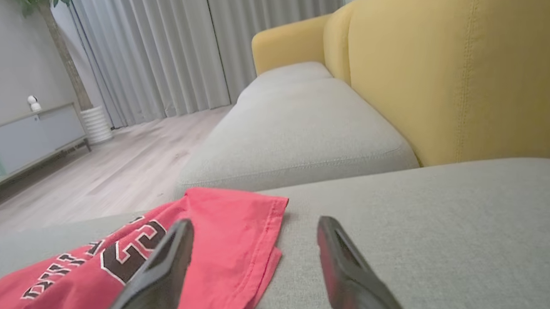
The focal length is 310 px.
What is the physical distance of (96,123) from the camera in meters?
3.257

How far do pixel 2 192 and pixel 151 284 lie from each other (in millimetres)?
3026

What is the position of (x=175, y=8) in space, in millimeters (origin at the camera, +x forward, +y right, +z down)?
(3641, -1123, -1628)

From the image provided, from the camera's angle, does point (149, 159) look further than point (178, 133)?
No

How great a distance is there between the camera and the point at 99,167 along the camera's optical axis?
7.726ft

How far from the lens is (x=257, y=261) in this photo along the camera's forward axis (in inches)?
11.10

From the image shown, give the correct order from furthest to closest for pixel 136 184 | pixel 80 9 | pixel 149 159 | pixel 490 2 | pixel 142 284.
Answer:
pixel 80 9 → pixel 149 159 → pixel 136 184 → pixel 490 2 → pixel 142 284

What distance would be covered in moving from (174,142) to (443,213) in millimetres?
2532

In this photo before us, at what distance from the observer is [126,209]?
147.2cm

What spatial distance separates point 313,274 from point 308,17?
3775 millimetres

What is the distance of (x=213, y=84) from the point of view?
3901 millimetres

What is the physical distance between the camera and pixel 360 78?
135.3cm

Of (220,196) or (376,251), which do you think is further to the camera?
(220,196)

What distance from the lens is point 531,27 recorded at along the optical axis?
49.5cm

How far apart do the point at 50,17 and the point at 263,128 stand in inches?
131.71

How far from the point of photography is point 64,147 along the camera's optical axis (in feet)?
8.755

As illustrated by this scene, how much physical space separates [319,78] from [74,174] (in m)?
1.959

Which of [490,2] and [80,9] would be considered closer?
[490,2]

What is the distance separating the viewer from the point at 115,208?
149.6 centimetres

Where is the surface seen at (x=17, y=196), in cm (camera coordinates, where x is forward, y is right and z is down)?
(207.1, -188.4, 28.9)

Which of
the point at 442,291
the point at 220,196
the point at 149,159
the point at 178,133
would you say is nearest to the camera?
the point at 442,291

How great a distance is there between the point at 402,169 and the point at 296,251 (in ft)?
1.420

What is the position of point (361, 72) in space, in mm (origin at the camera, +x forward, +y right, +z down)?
(1318, 343, -319)
